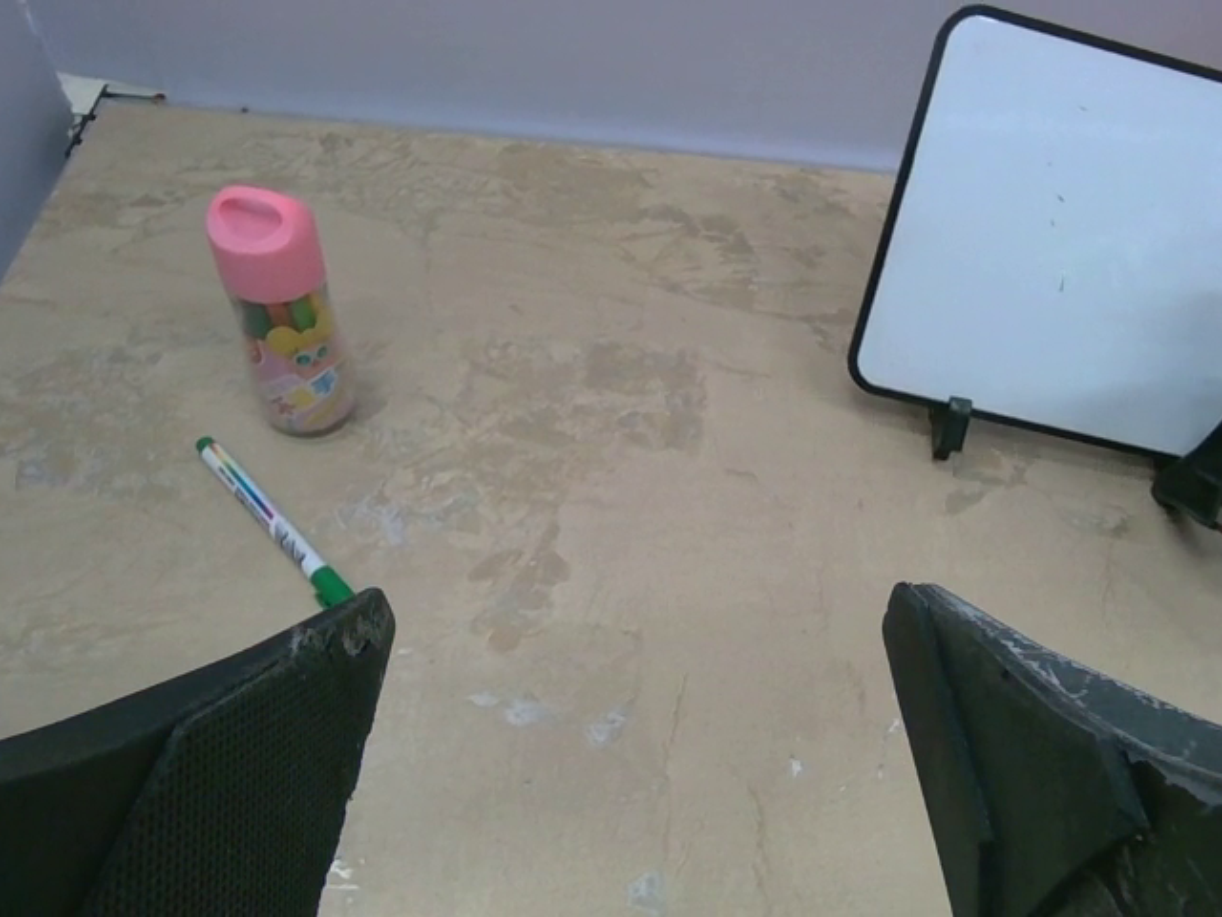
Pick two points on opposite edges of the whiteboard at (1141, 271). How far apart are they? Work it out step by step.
True span ≈ 20.5 cm
Edge pixels: (1094, 440), (1198, 69)
Span in pixels = √((1198 - 1094)² + (440 - 69)²) = 385 px
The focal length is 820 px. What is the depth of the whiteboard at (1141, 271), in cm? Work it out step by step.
Distance from the camera = focal length × true span / span in pixels = 820 × 20.5 / 385 = 43.7 cm
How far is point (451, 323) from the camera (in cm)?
49.2
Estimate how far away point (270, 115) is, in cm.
58.3
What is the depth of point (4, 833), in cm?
6.1
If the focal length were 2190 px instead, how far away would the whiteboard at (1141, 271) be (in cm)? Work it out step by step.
Distance from the camera = focal length × true span / span in pixels = 2190 × 20.5 / 385 = 116.6 cm
